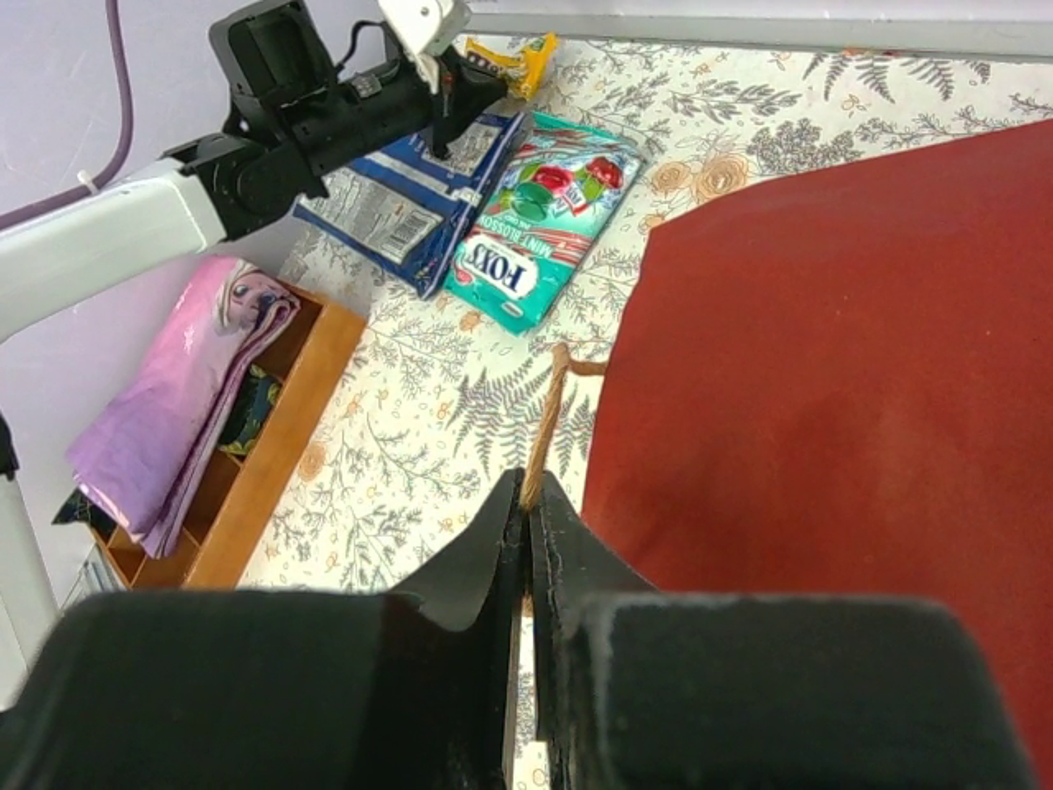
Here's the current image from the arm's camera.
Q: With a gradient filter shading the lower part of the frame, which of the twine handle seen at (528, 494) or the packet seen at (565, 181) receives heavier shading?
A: the twine handle
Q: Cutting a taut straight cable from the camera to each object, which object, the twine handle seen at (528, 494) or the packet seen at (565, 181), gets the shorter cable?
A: the twine handle
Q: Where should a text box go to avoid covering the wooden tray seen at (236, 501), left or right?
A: right
